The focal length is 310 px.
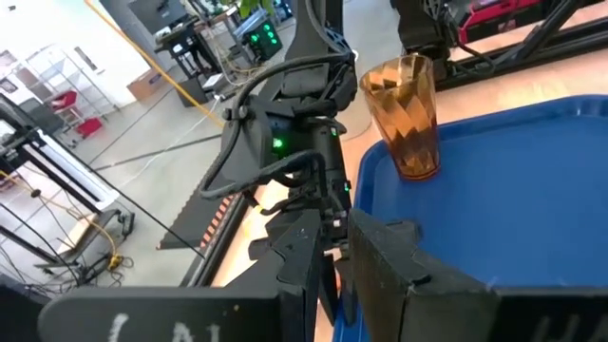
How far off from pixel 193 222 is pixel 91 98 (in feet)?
15.482

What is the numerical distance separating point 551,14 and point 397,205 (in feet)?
1.352

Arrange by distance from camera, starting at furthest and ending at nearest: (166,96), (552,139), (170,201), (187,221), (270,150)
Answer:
(166,96), (170,201), (187,221), (552,139), (270,150)

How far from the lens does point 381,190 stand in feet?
1.558

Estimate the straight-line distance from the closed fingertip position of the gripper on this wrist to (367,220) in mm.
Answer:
18

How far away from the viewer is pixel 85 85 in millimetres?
5383

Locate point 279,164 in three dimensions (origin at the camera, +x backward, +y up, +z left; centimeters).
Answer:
(-24.3, 0.8, 2.1)

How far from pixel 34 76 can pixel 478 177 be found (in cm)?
668.6

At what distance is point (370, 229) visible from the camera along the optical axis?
0.087 metres

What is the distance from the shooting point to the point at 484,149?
44.2 cm

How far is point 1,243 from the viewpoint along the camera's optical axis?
2.515 m

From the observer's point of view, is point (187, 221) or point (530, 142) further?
point (187, 221)

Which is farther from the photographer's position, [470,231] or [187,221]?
[187,221]

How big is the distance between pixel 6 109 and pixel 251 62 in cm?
332.8

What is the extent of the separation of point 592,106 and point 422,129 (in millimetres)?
233

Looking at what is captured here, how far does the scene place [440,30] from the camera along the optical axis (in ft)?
1.752

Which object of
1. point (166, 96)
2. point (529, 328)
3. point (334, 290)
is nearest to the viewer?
point (529, 328)

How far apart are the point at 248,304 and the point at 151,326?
12 mm

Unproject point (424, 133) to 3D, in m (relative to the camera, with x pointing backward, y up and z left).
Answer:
(-0.403, 0.054, -0.154)

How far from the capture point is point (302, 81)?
12.20 inches

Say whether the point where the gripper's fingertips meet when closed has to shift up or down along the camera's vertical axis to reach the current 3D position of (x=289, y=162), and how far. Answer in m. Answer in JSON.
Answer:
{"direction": "up", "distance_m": 0.028}

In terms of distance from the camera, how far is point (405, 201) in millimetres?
437

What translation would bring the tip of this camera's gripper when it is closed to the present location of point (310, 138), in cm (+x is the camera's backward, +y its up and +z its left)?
(-18.6, 5.4, 0.7)

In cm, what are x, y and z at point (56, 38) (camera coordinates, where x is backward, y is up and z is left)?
(-500.8, 224.0, 411.6)

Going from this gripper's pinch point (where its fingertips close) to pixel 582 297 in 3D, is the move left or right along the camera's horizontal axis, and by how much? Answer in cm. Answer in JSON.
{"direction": "right", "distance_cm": 2.1}

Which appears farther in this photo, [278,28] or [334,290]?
[278,28]

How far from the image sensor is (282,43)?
5199mm
